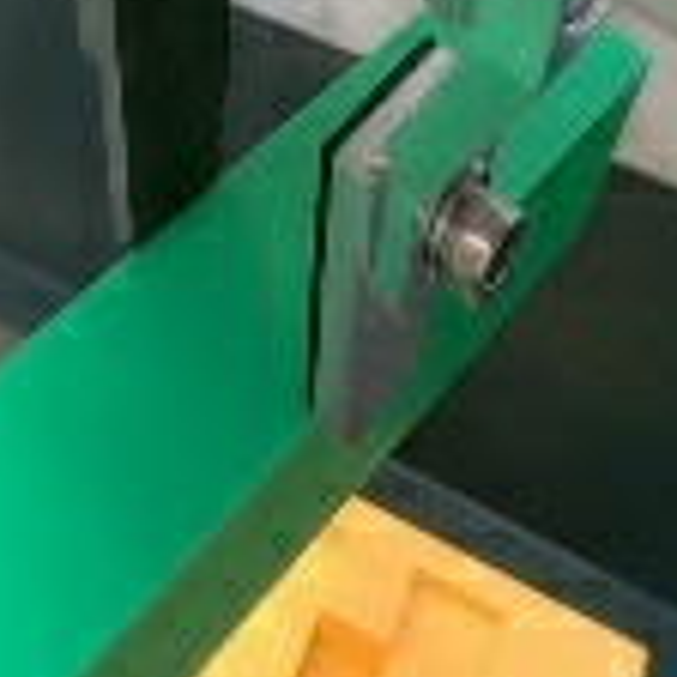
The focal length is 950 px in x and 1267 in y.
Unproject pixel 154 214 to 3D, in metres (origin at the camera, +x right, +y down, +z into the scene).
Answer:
(-0.030, -0.015, 0.154)

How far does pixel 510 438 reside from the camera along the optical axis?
1.556 feet

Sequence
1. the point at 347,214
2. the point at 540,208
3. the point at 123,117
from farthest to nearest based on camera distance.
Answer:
1. the point at 540,208
2. the point at 123,117
3. the point at 347,214

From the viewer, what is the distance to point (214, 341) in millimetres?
142

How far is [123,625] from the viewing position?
4.61 inches

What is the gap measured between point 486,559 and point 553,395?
0.075 metres

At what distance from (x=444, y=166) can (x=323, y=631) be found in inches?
12.71

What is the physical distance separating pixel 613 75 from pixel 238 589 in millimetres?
108

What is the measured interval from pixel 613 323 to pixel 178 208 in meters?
0.304

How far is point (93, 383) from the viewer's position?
13.5 centimetres

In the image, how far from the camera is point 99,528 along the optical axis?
0.123m

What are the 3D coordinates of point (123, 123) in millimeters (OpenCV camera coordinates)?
(-32, -24, 141)

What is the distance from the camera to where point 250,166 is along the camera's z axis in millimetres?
162

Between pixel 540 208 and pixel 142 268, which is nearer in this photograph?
pixel 142 268

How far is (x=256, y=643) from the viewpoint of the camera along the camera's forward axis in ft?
1.312

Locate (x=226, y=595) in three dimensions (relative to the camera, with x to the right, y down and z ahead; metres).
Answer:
(-0.017, 0.029, 0.139)

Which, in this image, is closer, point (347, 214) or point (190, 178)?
point (347, 214)

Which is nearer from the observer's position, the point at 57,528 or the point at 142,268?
the point at 57,528

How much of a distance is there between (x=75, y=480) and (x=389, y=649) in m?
0.295

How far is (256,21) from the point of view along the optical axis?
445 mm

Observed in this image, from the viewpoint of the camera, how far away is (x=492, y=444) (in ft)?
1.575

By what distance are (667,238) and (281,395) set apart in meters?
0.301

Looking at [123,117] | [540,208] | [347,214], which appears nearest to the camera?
[347,214]
